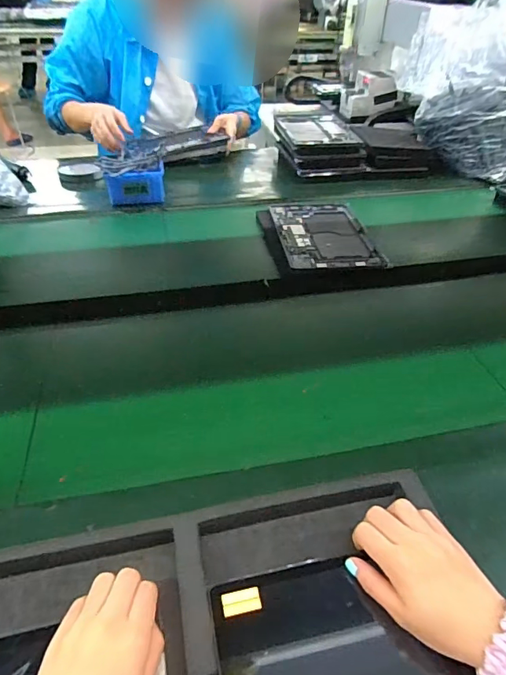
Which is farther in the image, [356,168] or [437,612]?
[356,168]

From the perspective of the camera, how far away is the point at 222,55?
1321 mm

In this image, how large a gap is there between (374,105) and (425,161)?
0.50 meters

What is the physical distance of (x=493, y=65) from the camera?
3.435ft

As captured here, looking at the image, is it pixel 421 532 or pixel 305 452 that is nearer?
pixel 421 532

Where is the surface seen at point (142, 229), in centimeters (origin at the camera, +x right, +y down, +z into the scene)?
(-23.9, -23.3, 96.9)

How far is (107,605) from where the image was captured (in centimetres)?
30.6

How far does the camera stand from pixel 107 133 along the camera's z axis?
112.7 centimetres

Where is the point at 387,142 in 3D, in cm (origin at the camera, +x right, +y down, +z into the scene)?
(36.9, -53.8, 123.8)

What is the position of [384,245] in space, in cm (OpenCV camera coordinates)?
(37.9, -26.7, 129.9)

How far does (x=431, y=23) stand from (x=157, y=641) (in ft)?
4.70

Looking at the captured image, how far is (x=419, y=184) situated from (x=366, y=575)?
3.405 feet

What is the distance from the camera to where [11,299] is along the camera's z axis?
96.6 centimetres

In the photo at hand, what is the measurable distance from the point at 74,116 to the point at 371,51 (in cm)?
103.5

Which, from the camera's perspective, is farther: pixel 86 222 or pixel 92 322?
pixel 86 222

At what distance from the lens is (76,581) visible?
36.9 cm

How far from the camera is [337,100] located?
1.64 m

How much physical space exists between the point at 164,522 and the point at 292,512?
113 millimetres

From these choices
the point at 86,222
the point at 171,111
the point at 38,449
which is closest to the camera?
the point at 38,449

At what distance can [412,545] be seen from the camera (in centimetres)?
34.2

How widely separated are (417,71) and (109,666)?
1337 millimetres

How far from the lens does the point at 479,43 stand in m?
1.03

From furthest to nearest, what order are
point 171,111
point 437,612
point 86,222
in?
1. point 171,111
2. point 86,222
3. point 437,612
